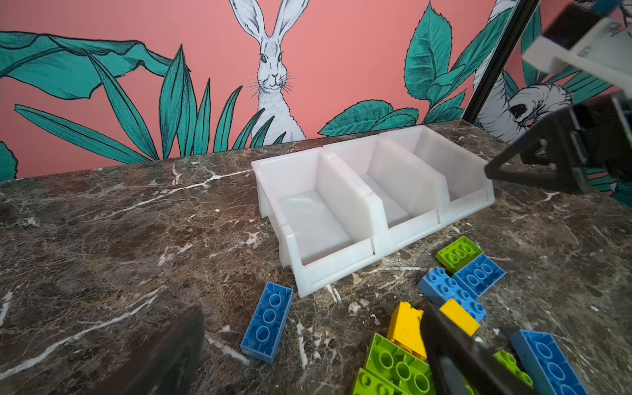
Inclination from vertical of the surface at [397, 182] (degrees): 3
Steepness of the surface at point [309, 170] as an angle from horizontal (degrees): 89
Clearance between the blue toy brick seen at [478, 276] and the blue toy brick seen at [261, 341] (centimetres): 20
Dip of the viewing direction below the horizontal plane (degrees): 42
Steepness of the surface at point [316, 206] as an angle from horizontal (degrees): 1
